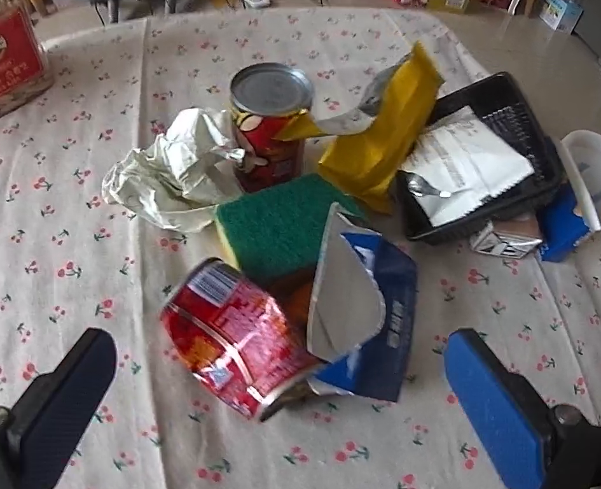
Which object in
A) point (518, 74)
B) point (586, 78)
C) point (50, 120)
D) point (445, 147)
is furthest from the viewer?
point (586, 78)

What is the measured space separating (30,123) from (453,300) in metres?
0.388

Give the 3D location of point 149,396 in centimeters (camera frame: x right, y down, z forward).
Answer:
(-8.6, 8.9, 20.3)

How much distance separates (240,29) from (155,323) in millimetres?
326

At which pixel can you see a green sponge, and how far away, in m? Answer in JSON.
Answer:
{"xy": [280, 226], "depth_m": 0.239}

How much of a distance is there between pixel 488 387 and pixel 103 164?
29.3cm

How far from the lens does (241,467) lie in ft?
0.637

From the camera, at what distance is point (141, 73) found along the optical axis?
1.073 feet

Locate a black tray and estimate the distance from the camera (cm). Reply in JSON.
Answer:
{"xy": [537, 204], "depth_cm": 22.8}

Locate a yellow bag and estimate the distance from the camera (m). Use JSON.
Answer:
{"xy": [388, 125], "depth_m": 0.246}

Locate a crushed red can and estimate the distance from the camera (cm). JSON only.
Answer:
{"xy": [238, 341], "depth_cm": 19.9}

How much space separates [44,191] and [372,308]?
0.255 metres

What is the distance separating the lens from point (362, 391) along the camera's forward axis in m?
0.189

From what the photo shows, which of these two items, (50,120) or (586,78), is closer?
(50,120)

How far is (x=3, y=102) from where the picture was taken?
0.927ft

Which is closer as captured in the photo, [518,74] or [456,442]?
[456,442]

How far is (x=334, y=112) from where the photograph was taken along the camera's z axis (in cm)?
33.3

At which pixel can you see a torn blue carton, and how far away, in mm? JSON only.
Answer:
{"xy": [369, 319], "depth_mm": 202}

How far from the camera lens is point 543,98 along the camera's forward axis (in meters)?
0.960

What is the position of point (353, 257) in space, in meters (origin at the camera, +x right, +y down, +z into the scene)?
(0.028, 0.007, 0.208)

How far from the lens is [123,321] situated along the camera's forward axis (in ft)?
0.729

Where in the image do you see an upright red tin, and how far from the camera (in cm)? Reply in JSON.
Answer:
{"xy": [270, 128], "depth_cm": 21.8}

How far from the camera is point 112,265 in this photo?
238mm
